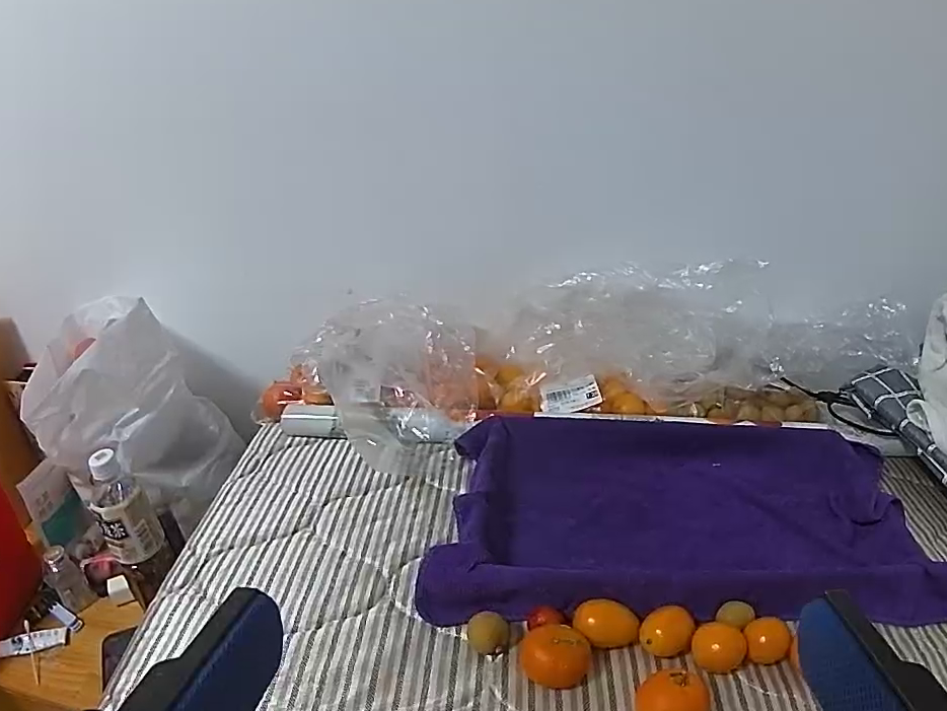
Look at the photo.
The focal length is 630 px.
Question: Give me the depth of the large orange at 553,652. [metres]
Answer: Maybe 0.340 m.

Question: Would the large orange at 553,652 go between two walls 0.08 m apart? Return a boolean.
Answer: True

